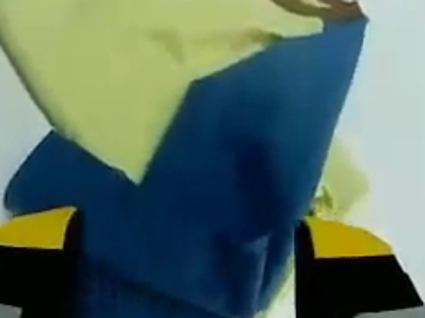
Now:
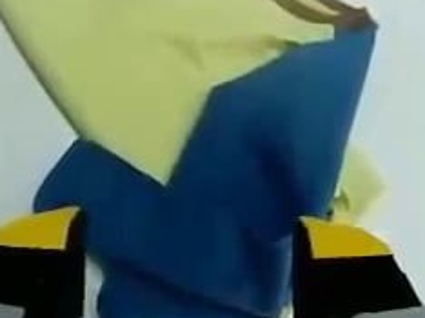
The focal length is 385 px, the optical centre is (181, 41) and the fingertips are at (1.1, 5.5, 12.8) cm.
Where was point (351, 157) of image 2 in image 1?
[335, 155]
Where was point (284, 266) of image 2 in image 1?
[257, 267]
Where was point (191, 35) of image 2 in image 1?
[174, 28]
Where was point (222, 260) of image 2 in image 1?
[195, 261]
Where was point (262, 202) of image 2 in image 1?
[238, 201]
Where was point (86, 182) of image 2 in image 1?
[56, 179]
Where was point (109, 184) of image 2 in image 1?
[81, 181]
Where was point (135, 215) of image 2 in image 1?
[106, 213]
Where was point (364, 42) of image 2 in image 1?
[353, 36]
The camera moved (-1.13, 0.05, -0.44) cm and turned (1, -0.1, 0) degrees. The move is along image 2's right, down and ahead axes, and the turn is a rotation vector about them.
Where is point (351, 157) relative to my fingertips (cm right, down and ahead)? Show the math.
Match in image 1: (335, 155)
Lens distortion: too large to triangulate
Estimated depth: about 21.0 cm
Right of the camera: about 10.3 cm
Down from the camera: about 7.0 cm
Offset = (right, down, depth) - fingertips = (10.3, 7.0, 21.0) - (1.1, 5.5, 12.8) = (9.2, 1.5, 8.2) cm
Between the fingers? no
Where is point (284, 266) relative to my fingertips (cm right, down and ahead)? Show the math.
Match in image 1: (257, 267)
Lens distortion: too large to triangulate
Estimated depth: about 14.0 cm
Right of the camera: about 4.4 cm
Down from the camera: about 9.6 cm
Offset = (right, down, depth) - fingertips = (4.4, 9.6, 14.0) - (1.1, 5.5, 12.8) = (3.3, 4.1, 1.2) cm
Between the fingers? no
